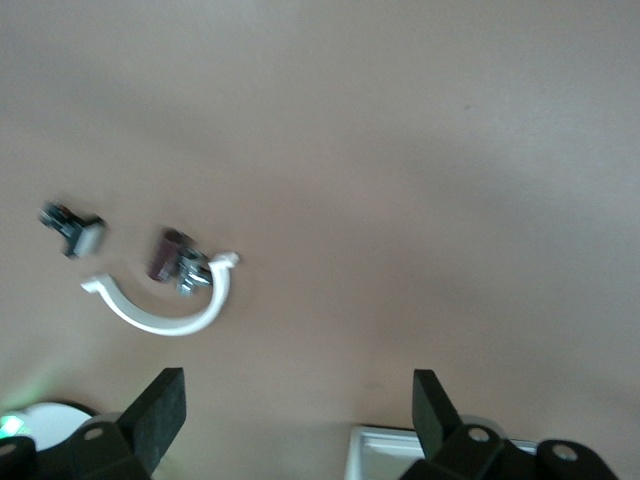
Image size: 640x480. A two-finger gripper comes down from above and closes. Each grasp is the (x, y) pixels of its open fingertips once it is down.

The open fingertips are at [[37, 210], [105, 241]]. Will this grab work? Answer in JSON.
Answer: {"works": true}

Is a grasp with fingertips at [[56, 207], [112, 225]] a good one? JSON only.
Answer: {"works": false, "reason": "finger_hits_object"}

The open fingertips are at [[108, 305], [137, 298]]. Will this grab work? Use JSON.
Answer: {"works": true}

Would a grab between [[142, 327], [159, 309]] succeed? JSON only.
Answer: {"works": true}

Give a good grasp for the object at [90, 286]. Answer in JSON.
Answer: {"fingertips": [[161, 308], [172, 336]]}

